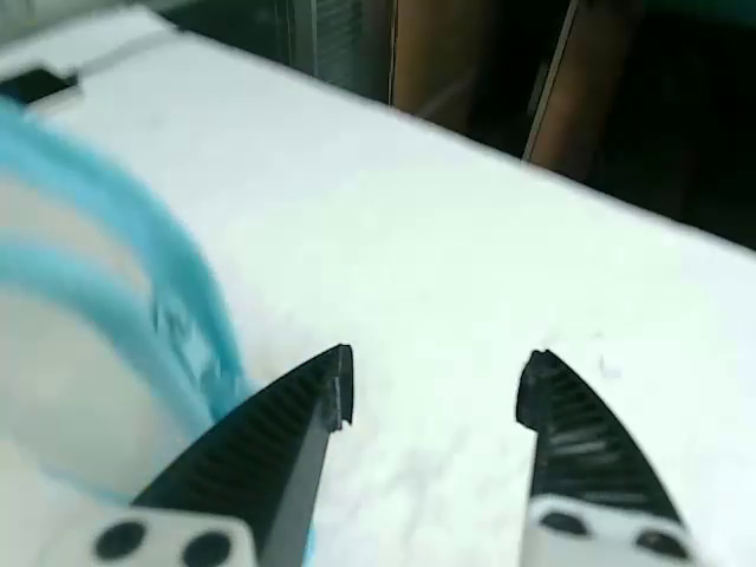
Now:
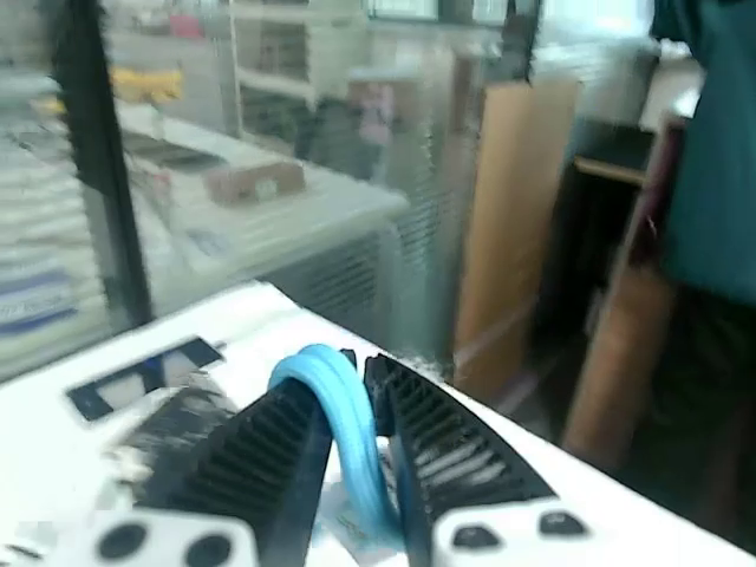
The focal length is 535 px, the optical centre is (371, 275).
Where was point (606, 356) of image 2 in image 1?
[549, 119]
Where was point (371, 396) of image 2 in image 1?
moved
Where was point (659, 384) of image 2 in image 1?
[604, 140]
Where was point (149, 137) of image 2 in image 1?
out of view
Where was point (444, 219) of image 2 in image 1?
out of view
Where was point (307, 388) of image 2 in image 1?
moved
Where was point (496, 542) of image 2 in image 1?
on the gripper
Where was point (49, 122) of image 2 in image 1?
out of view
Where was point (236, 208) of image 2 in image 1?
out of view
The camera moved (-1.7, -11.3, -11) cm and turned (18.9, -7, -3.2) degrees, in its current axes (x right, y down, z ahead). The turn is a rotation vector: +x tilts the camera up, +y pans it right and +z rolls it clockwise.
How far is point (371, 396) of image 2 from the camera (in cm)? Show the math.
Same point in image 1: it moved, so can't triangulate
Estimated depth ≈ 12.3 cm
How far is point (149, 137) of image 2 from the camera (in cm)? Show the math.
Same point in image 1: out of view, so can't triangulate
Estimated depth ≈ 65.4 cm
